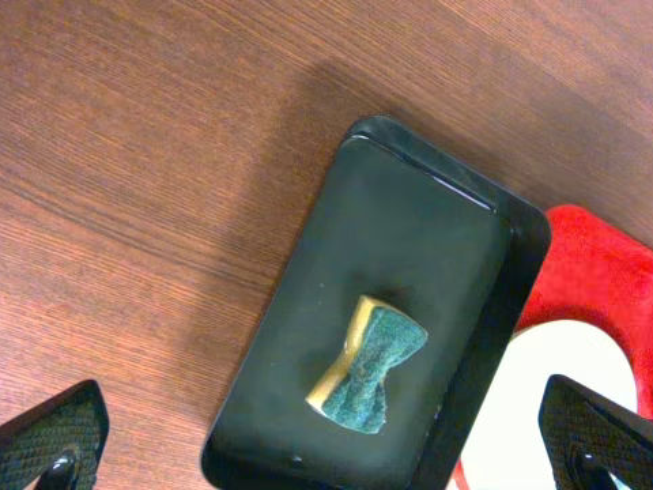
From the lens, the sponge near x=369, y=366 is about 32 cm away.
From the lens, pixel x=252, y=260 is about 32 cm away.
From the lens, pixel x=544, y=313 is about 40 cm away.
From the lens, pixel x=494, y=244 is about 37 cm away.
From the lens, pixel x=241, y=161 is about 31 cm away.
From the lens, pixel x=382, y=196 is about 34 cm away.
